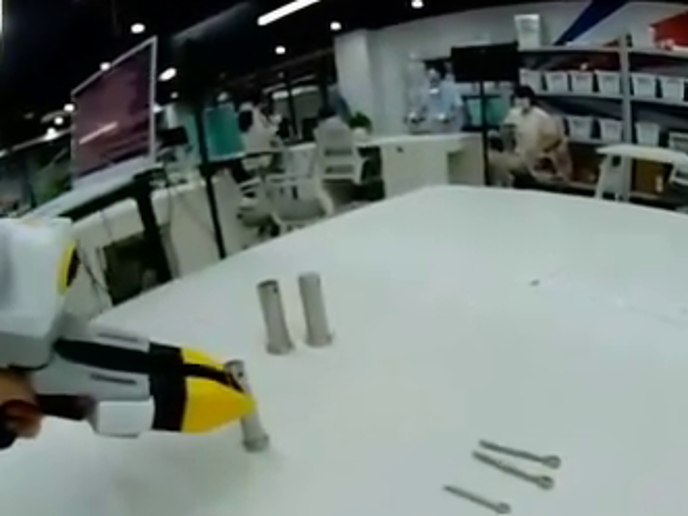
Q: In this photo, does the spot at (333, 327) lie less than 300 millimetres from the point the shot was taken from?
(a) No
(b) Yes
A: a
Q: Looking at this photo, what's the depth of the spot at (418, 383)?
(a) 151 millimetres
(b) 315 millimetres
A: b
Q: What is the true 3D distance from the spot at (333, 327) to the spot at (560, 302)?
(a) 1023 millimetres
(b) 491 millimetres
(c) 235 millimetres
(d) 2132 millimetres
A: c
